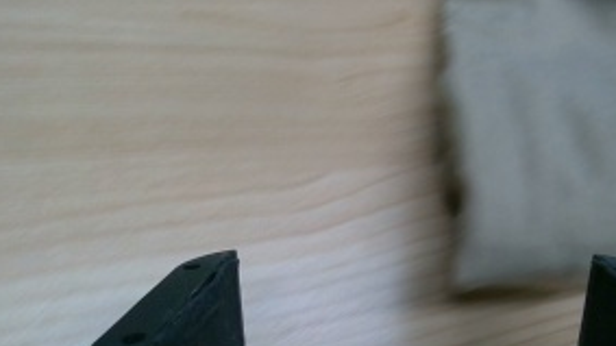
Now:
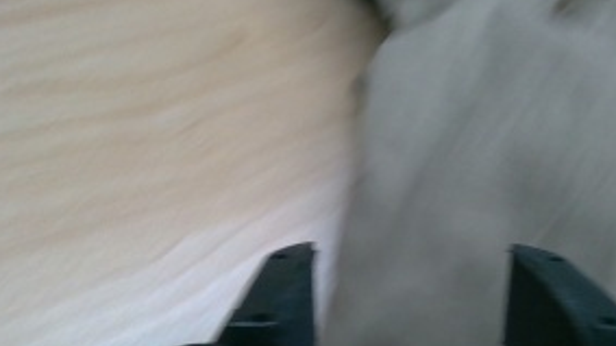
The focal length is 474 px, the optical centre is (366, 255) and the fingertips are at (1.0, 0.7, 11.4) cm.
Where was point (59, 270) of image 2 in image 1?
[202, 173]
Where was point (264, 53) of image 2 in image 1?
[424, 34]
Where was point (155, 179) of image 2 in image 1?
[309, 114]
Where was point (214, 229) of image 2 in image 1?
[364, 170]
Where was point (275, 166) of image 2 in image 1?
[429, 129]
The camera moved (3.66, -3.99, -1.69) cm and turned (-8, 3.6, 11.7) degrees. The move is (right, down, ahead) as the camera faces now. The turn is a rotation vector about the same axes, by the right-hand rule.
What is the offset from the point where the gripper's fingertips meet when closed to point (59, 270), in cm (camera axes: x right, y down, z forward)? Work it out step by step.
Match in image 1: (202, 173)
Lens distortion: small
Corrected for the turn = (202, 173) rotated by (8, -3.6, -11.7) degrees = (141, 141)
Shift in y = 141 - 270 = -129 px
Pixels from centre = 141 - 255 = -114 px
Depth = (focal length * move down - pixels from centre * move ahead) / shift = (474 * (-3.99) - (-114) * (-1.69)) / (-129) = (-1891.26 - 192.66) / (-129) = -2083.92 / (-129) = 16.2 cm
Right of the camera = (x - centre x) * depth / focal length = (59 - 366) * 16.2 / 474 = -10.5 cm
Down from the camera = (y - centre y) * depth / focal length = (270 - 255) * 16.2 / 474 = 0.5 cm
Offset = (right, down, depth) - fingertips = (-10.5, 0.5, 16.2) - (1.0, 0.7, 11.4) = (-11.5, -0.2, 4.8) cm
Between the fingers? no
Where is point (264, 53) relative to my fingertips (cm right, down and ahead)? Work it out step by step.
Match in image 1: (424, 34)
Lens distortion: small
Corrected for the turn = (424, 34) rotated by (8, -3.6, -11.7) degrees = (341, -56)
Shift in y = -56 - 53 = -109 px
Pixels from centre = -56 - 255 = -311 px
Depth = (focal length * move down - pixels from centre * move ahead) / shift = (474 * (-3.99) - (-311) * (-1.69)) / (-109) = (-1891.26 - 525.59) / (-109) = -2416.85 / (-109) = 22.2 cm
Right of the camera = (x - centre x) * depth / focal length = (264 - 366) * 22.2 / 474 = -4.8 cm
Down from the camera = (y - centre y) * depth / focal length = (53 - 255) * 22.2 / 474 = -9.5 cm
Offset = (right, down, depth) - fingertips = (-4.8, -9.5, 22.2) - (1.0, 0.7, 11.4) = (-5.8, -10.2, 10.8) cm
Between the fingers? no
